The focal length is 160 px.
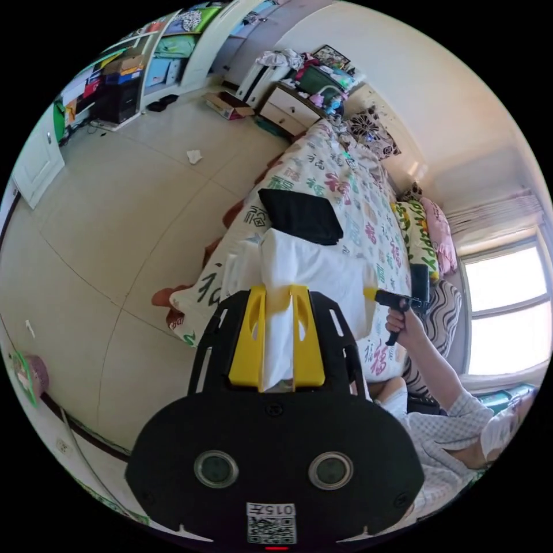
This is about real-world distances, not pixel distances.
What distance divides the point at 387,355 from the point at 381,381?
20.1 centimetres

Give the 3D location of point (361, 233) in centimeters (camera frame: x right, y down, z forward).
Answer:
(40.8, -24.0, 71.9)

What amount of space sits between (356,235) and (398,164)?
1648 millimetres

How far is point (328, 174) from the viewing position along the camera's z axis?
0.696 m

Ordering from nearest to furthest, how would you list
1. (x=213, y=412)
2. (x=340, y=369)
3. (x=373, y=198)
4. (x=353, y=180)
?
(x=213, y=412) < (x=340, y=369) < (x=353, y=180) < (x=373, y=198)

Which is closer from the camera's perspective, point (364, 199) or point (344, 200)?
point (344, 200)

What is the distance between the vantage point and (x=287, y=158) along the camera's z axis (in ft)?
1.954

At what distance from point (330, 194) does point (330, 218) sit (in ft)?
0.677

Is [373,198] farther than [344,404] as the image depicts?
Yes

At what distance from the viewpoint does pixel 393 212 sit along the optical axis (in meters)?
1.166

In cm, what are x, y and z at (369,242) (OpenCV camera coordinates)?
(46.9, -20.7, 74.7)

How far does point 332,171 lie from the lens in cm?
72.4

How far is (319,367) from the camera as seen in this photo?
0.064m

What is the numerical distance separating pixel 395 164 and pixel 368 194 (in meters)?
1.107

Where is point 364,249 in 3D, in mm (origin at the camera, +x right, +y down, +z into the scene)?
(407, -155, 700)

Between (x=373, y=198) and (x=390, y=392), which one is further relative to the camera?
(x=373, y=198)

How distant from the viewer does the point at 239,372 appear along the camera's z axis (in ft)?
0.207

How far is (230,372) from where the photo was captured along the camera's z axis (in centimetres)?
6.3

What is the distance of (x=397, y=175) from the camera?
54.29 inches

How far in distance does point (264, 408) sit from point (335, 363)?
0.037 meters

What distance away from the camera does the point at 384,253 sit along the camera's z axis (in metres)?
0.827

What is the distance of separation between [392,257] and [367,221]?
317 mm

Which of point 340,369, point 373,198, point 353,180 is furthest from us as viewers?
point 373,198
